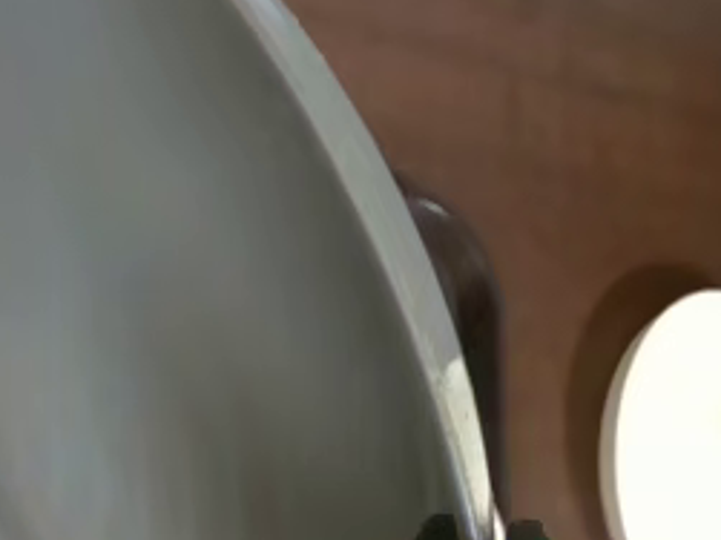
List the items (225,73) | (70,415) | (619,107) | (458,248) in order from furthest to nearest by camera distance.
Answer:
(619,107) → (458,248) → (70,415) → (225,73)

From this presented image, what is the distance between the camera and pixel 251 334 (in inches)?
4.11

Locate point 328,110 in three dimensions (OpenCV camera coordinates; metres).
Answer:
(-0.003, -0.016, 0.094)

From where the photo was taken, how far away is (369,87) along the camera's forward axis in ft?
1.34

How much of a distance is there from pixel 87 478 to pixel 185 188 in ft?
0.13

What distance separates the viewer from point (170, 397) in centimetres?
11.0

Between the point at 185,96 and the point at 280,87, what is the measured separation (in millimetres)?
11

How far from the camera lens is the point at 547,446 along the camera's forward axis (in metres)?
0.42

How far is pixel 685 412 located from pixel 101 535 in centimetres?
41.1

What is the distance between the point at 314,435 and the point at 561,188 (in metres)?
0.38

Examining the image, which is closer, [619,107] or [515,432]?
[515,432]

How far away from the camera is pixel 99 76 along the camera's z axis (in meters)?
0.10

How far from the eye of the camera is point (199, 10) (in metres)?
0.09

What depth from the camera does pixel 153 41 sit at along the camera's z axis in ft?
0.32

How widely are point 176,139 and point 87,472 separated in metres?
0.04

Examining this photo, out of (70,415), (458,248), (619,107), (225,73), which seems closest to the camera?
(225,73)

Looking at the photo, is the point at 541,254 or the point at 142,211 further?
the point at 541,254

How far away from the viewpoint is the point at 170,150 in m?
0.10

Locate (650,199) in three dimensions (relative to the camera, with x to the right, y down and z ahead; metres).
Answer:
(0.161, -0.039, 0.500)

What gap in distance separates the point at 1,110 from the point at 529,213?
362 millimetres

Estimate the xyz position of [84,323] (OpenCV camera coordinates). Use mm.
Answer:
(-31, 6, 111)

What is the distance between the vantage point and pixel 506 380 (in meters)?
0.42

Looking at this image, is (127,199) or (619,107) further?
(619,107)
